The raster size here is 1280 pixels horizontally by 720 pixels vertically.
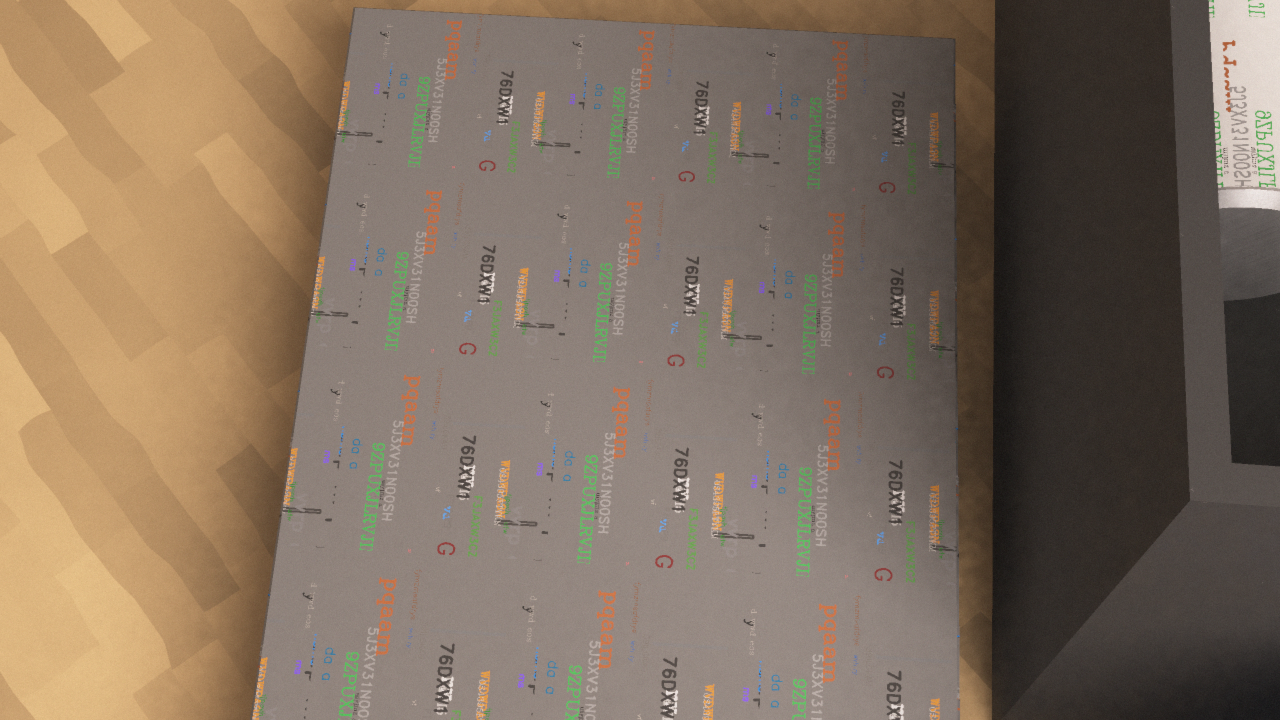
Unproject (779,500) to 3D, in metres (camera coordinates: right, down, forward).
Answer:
(0.040, 0.041, 0.531)

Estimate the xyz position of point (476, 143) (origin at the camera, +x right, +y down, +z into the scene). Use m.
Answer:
(-0.051, -0.068, 0.577)

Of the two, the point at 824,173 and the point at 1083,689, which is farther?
the point at 824,173

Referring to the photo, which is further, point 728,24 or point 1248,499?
point 728,24

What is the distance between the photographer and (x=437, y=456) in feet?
1.759

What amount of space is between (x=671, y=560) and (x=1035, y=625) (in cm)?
10.3

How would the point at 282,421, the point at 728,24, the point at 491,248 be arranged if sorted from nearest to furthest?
1. the point at 491,248
2. the point at 282,421
3. the point at 728,24

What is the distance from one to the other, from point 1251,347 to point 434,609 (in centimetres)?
28.6

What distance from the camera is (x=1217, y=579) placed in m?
0.404

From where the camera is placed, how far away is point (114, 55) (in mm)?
656

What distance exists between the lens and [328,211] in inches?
22.35

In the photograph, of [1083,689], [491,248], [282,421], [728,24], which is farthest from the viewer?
[728,24]

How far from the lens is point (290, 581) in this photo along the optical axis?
1.711 ft

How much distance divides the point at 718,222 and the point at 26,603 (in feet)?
0.814

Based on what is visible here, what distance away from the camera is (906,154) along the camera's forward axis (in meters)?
0.576

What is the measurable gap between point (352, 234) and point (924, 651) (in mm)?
213

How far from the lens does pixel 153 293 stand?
24.37 inches

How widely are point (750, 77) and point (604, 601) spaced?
0.585 ft

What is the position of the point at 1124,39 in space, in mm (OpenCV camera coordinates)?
(118, -78, 447)

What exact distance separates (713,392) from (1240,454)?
7.11 inches

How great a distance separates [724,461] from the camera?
53.6cm

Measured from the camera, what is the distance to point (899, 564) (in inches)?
20.61

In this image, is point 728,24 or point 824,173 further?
point 728,24
